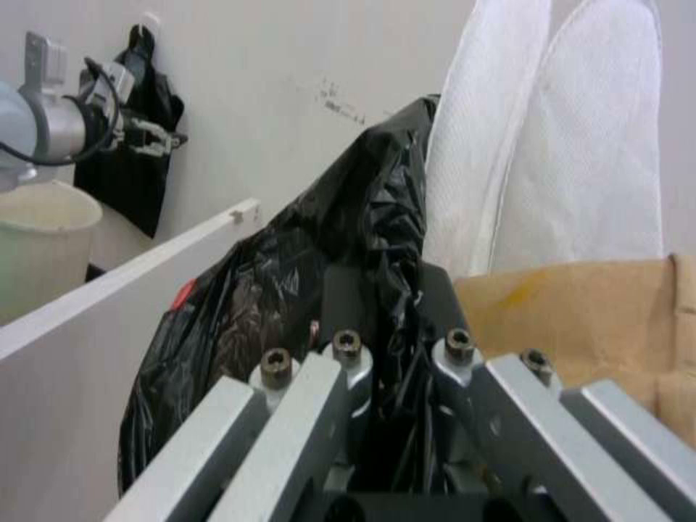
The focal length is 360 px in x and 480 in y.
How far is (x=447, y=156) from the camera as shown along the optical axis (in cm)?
13.7

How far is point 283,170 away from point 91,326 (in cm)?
61.9

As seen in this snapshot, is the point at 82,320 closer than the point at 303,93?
Yes

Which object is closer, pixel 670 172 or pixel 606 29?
pixel 606 29

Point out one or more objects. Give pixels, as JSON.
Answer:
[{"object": "black bag", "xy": [290, 290]}]

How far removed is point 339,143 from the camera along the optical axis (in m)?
0.927

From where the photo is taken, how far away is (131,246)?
990 millimetres

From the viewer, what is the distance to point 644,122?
176 mm

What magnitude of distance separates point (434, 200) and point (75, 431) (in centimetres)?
47.9

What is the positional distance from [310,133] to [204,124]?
0.287m

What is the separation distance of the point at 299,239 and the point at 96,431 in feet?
1.533

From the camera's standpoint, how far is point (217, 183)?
3.157ft

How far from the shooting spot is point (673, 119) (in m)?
0.791

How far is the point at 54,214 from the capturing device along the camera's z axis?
2.620ft

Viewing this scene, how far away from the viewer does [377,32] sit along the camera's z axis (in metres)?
0.868

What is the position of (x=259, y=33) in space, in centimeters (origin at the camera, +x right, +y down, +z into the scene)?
(-22.6, -42.9, 89.0)

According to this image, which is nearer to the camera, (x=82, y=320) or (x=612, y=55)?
(x=612, y=55)

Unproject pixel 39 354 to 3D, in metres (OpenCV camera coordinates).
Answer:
(-0.289, 0.067, 0.325)
